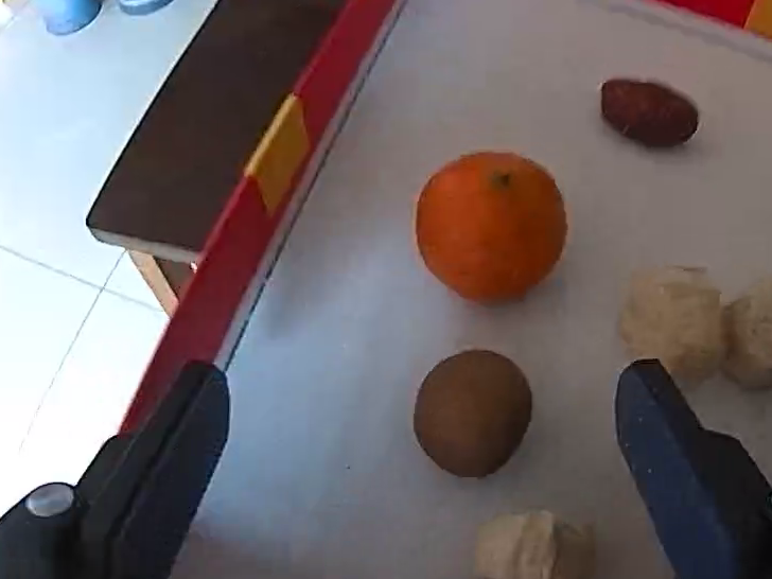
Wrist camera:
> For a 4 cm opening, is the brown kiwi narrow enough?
yes
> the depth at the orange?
About 13.3 cm from the camera.
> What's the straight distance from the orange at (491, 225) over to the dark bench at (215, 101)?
Around 49.8 cm, point to point.
